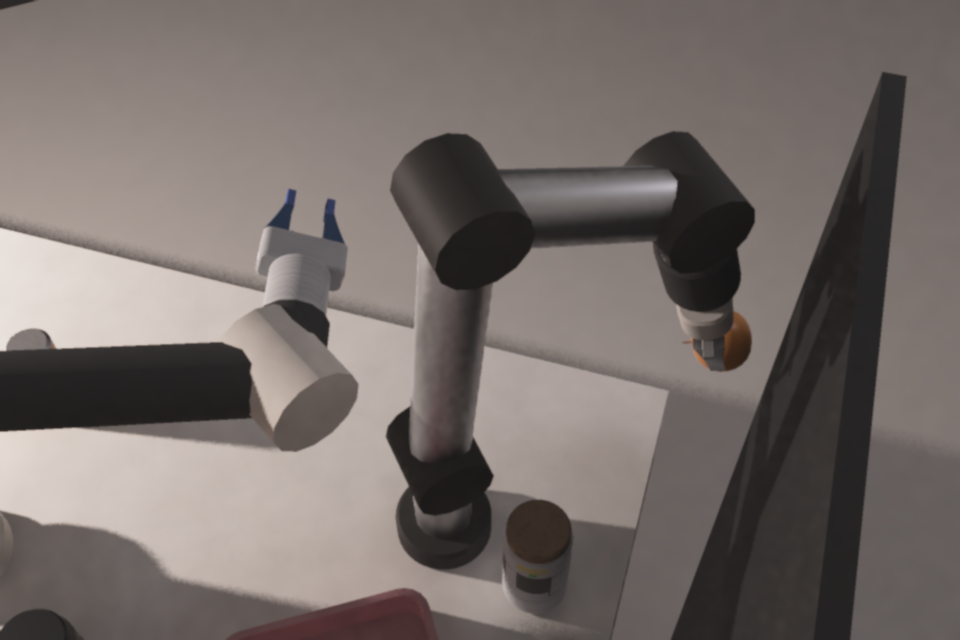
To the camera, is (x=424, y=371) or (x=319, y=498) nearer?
(x=424, y=371)

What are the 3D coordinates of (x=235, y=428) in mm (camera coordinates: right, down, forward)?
(-297, 132, 1302)

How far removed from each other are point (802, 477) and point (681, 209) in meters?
0.227

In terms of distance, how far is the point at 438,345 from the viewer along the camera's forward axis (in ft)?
2.955

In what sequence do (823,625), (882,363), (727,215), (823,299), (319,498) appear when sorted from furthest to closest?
(882,363)
(319,498)
(823,299)
(727,215)
(823,625)

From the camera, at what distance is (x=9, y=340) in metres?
1.218

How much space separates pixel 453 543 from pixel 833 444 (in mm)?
564

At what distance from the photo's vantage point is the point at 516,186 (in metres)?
0.807

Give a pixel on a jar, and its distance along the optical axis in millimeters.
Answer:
[536,556], 1048 millimeters

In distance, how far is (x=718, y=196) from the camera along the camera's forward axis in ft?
2.794

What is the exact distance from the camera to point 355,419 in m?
1.308

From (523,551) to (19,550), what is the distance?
23.02 inches

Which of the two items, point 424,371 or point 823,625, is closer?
point 823,625

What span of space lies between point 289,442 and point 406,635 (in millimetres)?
267

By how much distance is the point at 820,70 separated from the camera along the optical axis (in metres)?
3.024

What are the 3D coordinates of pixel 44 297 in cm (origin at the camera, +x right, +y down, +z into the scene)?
(-58.0, -3.0, 142.6)

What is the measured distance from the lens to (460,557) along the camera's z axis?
3.835ft

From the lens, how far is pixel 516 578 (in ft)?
3.597
